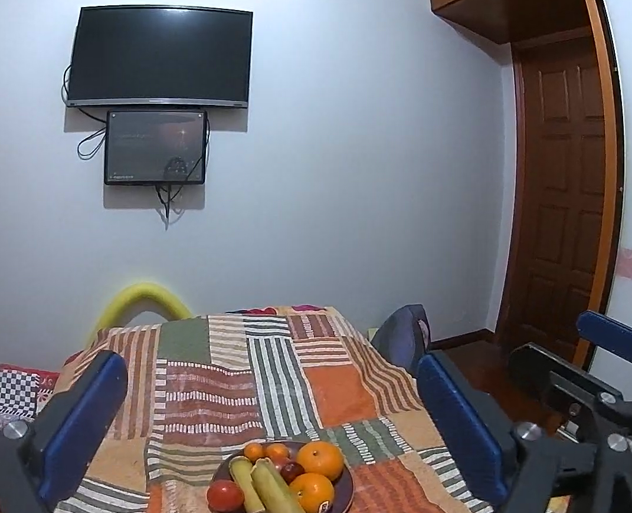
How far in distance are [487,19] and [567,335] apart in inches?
74.25

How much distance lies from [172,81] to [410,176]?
1.232 metres

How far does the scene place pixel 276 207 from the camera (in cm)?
154.7

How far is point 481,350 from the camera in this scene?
2207 mm

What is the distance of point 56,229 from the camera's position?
46.07 inches

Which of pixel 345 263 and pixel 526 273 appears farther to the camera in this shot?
pixel 526 273

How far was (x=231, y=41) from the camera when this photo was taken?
1.253 meters

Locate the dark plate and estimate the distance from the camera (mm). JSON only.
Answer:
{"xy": [341, 511], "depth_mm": 378}

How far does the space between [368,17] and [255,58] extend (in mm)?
670

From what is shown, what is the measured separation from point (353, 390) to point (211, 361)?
290 millimetres

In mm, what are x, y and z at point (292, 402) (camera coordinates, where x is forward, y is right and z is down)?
(650, -40, 277)

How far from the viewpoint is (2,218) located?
1051 mm

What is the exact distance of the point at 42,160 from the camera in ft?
3.585

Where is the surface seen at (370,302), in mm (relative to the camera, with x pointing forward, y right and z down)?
(1862, 284, 239)

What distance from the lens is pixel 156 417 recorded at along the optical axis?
547mm

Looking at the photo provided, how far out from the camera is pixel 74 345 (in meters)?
1.277

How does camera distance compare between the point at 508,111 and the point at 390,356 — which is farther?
the point at 508,111

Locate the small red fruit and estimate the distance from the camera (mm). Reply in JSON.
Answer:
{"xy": [289, 471], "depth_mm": 413}

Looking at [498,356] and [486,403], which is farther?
[498,356]
